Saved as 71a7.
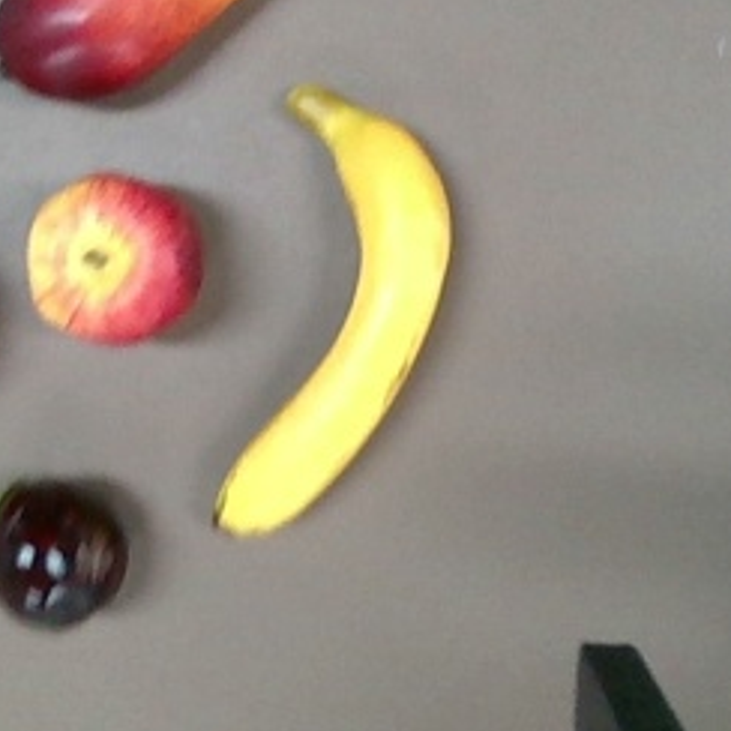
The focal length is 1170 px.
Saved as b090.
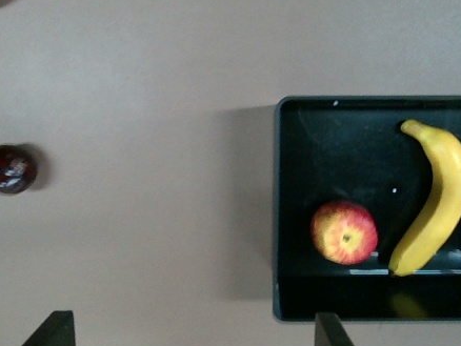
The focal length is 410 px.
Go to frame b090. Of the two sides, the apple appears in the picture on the right.
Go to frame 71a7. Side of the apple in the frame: left.
